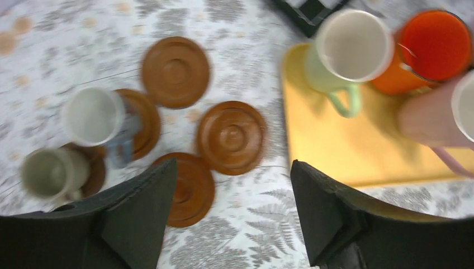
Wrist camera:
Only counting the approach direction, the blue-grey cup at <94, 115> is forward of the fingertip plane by 13.8 cm.
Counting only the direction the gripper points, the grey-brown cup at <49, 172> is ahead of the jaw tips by 9.6 cm.
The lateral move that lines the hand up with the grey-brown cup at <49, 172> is 26.5 cm left.
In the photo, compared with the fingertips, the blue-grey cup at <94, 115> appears higher.
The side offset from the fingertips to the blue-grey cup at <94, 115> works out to 18.5 cm left.
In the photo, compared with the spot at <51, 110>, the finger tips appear lower.
